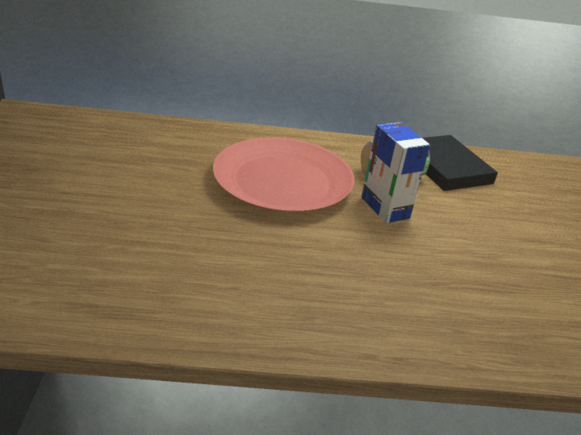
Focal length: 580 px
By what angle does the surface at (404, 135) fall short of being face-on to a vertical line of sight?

0 degrees.

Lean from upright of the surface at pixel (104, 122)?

90 degrees.

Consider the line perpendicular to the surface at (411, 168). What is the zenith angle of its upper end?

90 degrees.

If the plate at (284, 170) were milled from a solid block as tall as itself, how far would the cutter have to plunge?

1.9 cm.

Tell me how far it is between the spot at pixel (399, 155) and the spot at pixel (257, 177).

26.7 cm.

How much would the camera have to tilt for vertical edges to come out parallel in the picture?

35 degrees.

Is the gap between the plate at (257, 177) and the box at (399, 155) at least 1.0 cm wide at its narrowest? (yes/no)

Yes.

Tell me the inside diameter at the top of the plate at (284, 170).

24.9 cm.

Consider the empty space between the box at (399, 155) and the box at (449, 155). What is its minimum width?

11.6 cm.

